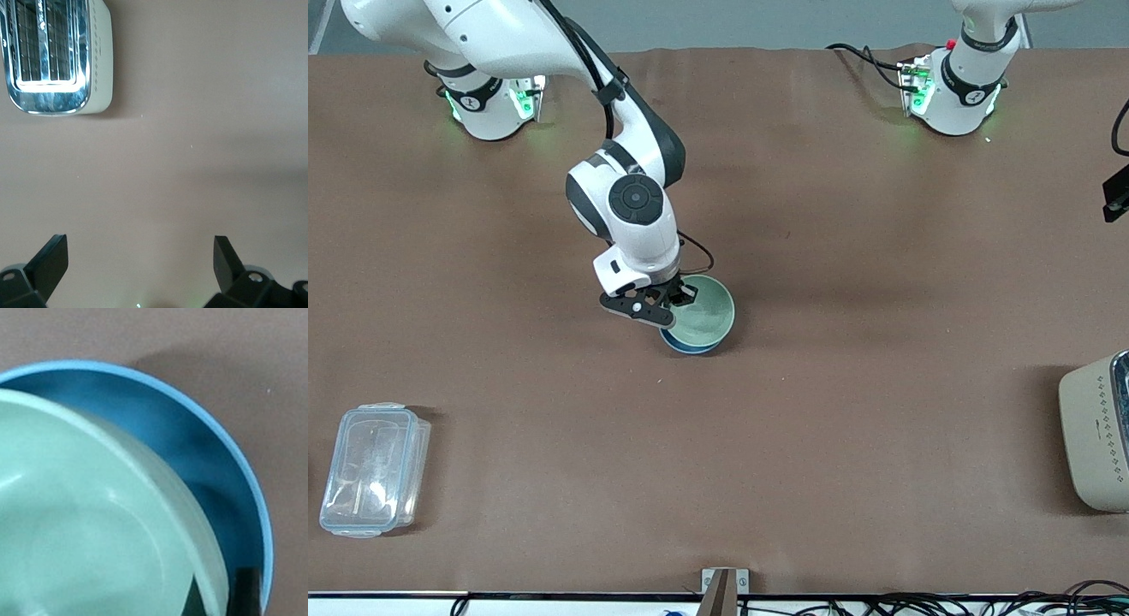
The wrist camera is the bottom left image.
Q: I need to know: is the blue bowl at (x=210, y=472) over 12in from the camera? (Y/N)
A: N
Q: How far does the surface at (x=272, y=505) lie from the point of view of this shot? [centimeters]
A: 22.7cm
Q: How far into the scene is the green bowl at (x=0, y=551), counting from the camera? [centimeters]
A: 20.5cm
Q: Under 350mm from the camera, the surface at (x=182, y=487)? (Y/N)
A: Y
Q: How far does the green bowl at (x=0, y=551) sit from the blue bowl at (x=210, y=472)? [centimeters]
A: 8.3cm
